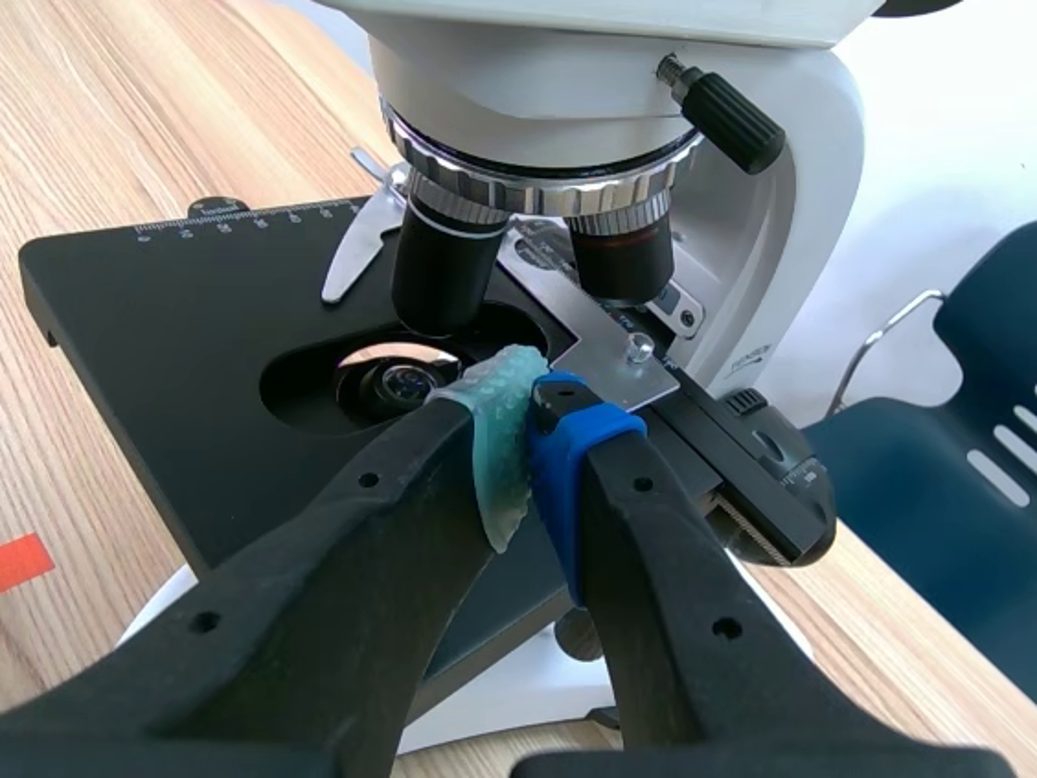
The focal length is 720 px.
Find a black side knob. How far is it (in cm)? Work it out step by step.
Pixel: (729, 120)
Edge pixels: (663, 59), (774, 160)
Span in pixels = sqrt((774 - 663)^2 + (160 - 59)^2) = 150 px
Actual span ≈ 2.6 cm
Depth = focal length * actual span / span in pixels = 720 * 2.6 / 150 = 12.5 cm
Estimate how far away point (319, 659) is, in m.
0.073
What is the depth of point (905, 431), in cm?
112.9
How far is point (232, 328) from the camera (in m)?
0.168
